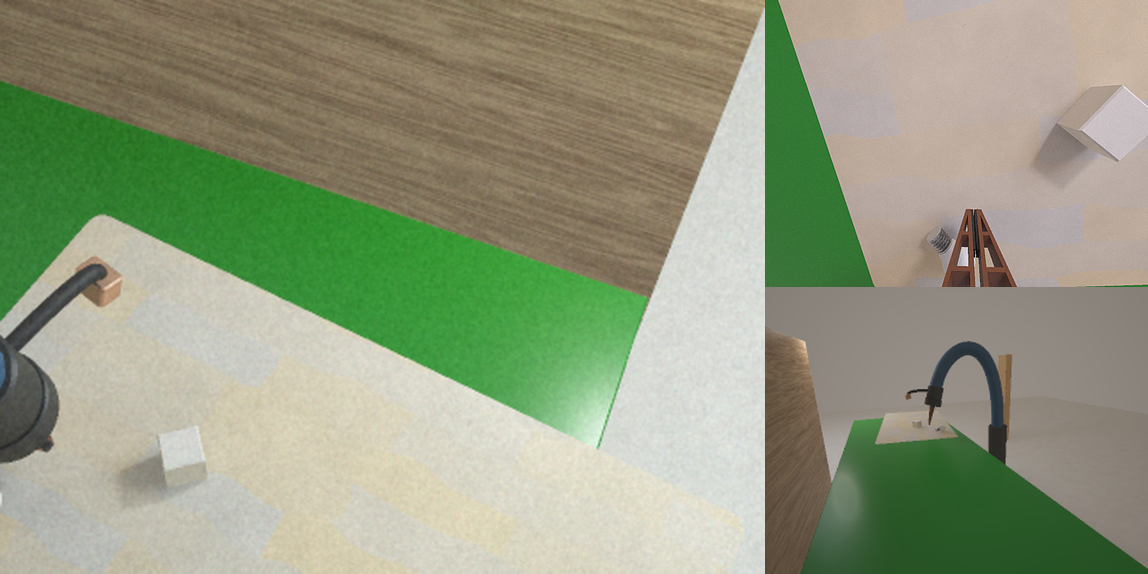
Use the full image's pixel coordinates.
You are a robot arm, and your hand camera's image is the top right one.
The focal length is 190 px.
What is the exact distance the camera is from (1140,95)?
0.458 ft

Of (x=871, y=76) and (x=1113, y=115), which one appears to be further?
(x=871, y=76)

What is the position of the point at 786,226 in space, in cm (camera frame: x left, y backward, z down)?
(18.5, -20.4, 9.0)

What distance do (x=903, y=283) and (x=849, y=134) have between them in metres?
0.172

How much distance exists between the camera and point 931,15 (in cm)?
13.9

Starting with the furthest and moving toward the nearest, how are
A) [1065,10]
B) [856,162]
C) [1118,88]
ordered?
1. [856,162]
2. [1065,10]
3. [1118,88]

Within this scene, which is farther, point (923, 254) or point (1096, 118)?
point (923, 254)

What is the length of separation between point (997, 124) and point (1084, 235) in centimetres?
13.3

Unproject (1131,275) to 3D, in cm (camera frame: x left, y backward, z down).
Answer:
(-16.6, -17.8, 12.5)

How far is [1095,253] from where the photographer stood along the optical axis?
17.6cm

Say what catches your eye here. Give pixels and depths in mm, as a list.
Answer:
- block (1108, 121): 114 mm
- bulb (946, 247): 164 mm

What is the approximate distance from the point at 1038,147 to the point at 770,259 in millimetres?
322

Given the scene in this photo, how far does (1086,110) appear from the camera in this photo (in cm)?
12.4

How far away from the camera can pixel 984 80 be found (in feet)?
0.483

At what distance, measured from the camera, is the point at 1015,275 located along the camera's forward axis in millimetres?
191

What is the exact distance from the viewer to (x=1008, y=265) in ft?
0.618

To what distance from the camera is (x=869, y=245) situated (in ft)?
0.652

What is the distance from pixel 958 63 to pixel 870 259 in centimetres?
21.9
